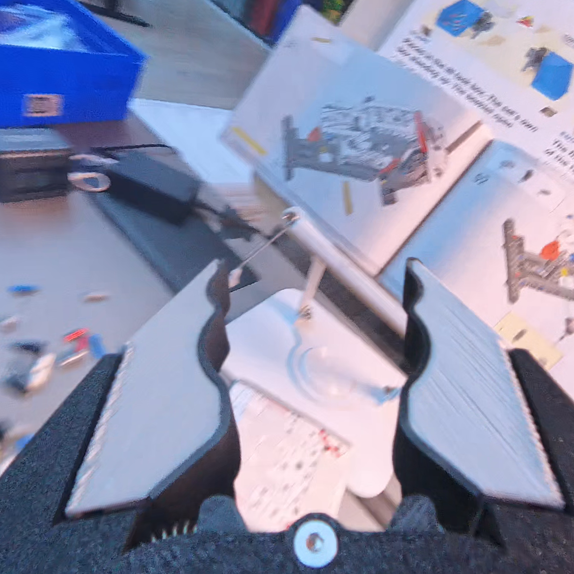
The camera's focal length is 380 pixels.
The point at (83, 299) closer than the open instruction booklet at (361, 151)?
Answer: No
Relative to the camera, is the point at (499, 1) nearer than the point at (178, 396)?
Answer: No
What is the Euclidean distance between the point at (499, 1) and the open instruction booklet at (361, 151)? Use cm. Round it.
Answer: Approximately 14 cm
Which is closer to the camera if you compare the point at (372, 461) and the point at (356, 282)?
Answer: The point at (356, 282)
What's the range from the camera to the point at (571, 198)? Use cm. Round it.
Answer: Approximately 23 cm
Roughly how far is the point at (356, 282) from the point at (83, 299) in the actual scene? Use cm. Round it.
Answer: Approximately 26 cm
What's the range from the camera to the point at (324, 452)? Use cm. Round it.
Answer: Approximately 35 cm
